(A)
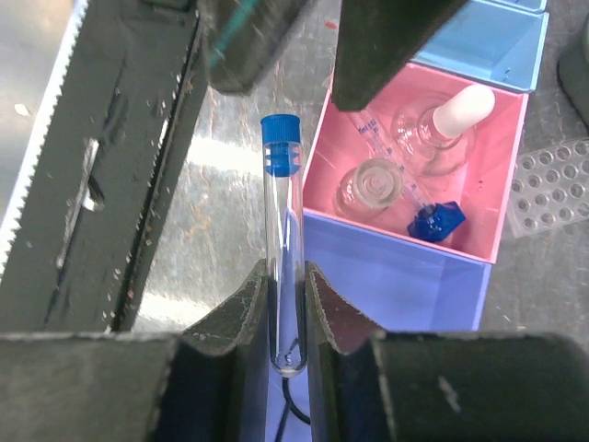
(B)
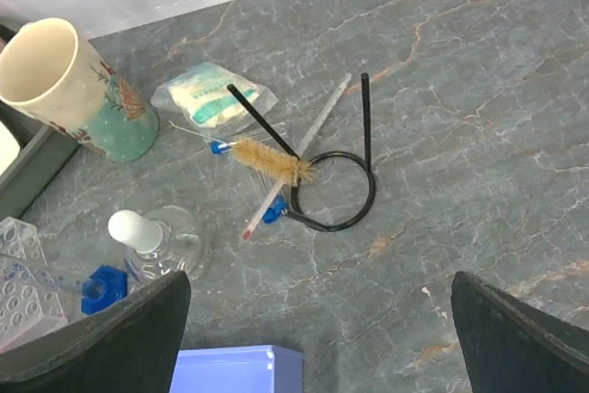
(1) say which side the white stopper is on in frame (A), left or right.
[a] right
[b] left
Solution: a
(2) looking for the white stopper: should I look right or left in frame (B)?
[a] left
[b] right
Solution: a
